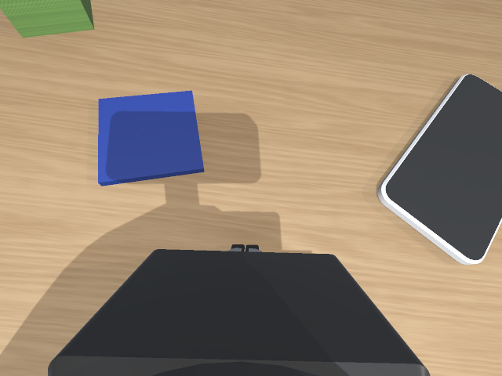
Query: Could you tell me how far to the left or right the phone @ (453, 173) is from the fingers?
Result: 0.146 metres to the right.
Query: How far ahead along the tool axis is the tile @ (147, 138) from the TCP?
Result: Approx. 0.030 metres.
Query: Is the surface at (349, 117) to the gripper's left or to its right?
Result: Right.
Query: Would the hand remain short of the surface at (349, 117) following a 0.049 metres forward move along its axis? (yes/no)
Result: Yes.
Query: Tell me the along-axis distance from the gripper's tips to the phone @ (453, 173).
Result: Approx. 0.033 metres.
